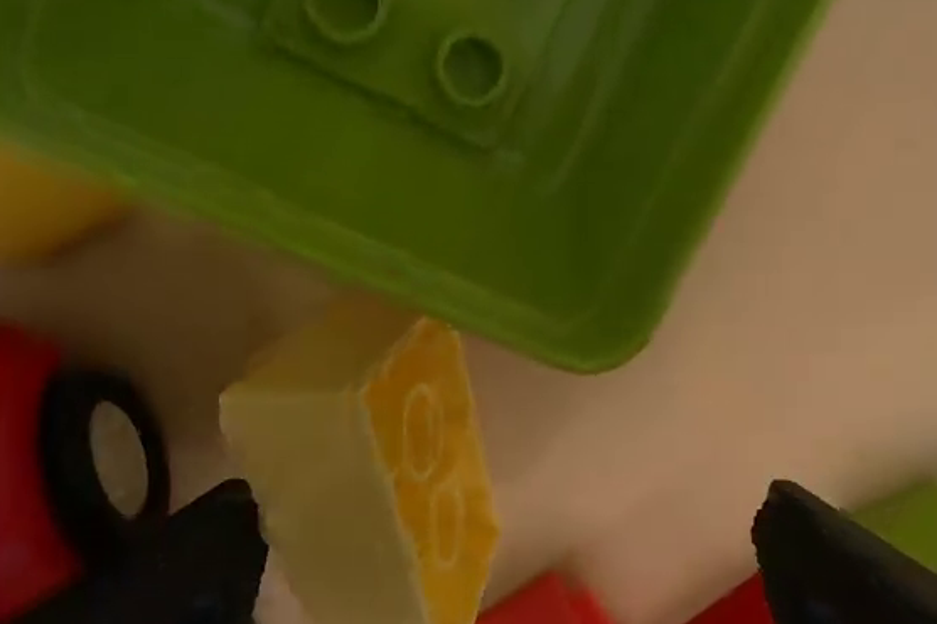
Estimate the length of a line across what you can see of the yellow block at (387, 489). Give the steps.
Actual span: about 3.3 cm
Edges: (262, 518), (484, 468)
Apparent span = sqrt((484 - 262)^2 + (518 - 468)^2) = 228 px
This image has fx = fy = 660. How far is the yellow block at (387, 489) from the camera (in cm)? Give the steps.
Depth = focal length * actual span / apparent span = 660 * 3.3 / 228 = 9.6 cm
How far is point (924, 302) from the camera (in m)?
0.137
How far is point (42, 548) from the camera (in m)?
0.078
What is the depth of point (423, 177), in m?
0.080
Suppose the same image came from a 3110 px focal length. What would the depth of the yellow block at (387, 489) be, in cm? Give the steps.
Depth = focal length * actual span / apparent span = 3110 * 3.3 / 228 = 45.0 cm
